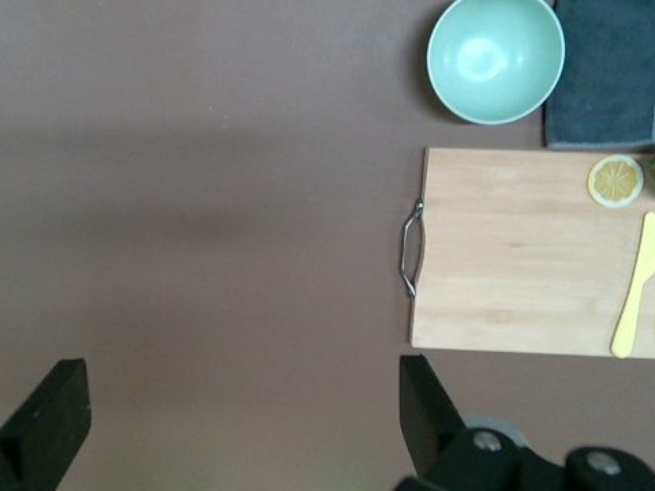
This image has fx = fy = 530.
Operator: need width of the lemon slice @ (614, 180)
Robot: 60 millimetres.
